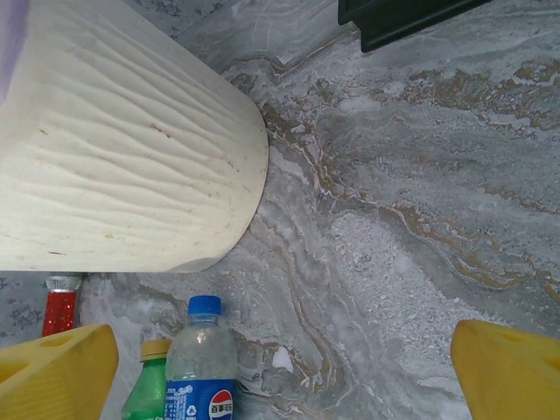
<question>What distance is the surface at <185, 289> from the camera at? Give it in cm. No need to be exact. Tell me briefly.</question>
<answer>The camera is 38 cm from the surface at <185, 289>.</answer>
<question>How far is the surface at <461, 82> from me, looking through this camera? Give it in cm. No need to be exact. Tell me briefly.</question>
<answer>The depth is 23 cm.</answer>
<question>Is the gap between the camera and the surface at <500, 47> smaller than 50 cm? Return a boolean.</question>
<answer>True</answer>
